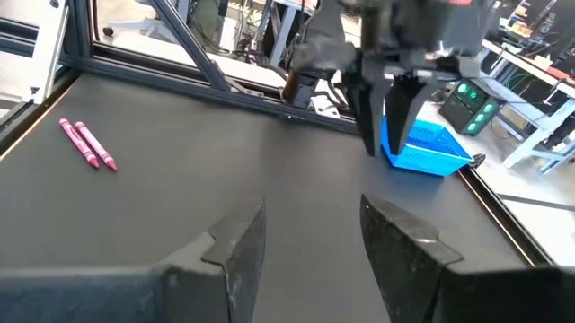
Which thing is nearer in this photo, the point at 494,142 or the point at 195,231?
the point at 195,231

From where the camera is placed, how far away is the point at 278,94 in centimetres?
56.0

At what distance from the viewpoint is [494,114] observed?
291.6 cm

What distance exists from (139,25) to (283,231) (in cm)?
245.0

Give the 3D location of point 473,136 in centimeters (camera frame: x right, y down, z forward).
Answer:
(197.9, -25.1, 306.1)

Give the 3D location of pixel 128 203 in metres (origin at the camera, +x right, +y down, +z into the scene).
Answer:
(-0.164, 0.045, 0.304)

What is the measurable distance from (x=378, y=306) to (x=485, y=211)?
0.339 m

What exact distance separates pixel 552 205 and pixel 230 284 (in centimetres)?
329.6

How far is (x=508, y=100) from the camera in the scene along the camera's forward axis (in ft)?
9.134

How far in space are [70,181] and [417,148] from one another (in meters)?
0.488

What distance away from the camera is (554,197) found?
257.3 cm

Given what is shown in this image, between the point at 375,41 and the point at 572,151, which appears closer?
the point at 375,41

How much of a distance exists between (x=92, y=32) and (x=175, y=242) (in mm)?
352

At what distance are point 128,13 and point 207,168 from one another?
2.595m

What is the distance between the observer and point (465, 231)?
1.487 feet

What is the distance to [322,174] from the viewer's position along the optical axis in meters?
0.444

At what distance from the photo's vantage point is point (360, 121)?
296mm

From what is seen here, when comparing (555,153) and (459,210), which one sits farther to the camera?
(555,153)

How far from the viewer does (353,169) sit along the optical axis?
482 mm

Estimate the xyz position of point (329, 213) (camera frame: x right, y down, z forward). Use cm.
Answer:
(5.8, 7.0, 38.7)

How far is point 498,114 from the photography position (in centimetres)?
306.6

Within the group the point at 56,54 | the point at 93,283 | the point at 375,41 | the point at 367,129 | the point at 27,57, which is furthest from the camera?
the point at 27,57

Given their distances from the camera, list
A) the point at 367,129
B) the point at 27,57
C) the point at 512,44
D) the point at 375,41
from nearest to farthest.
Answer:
the point at 375,41
the point at 367,129
the point at 27,57
the point at 512,44
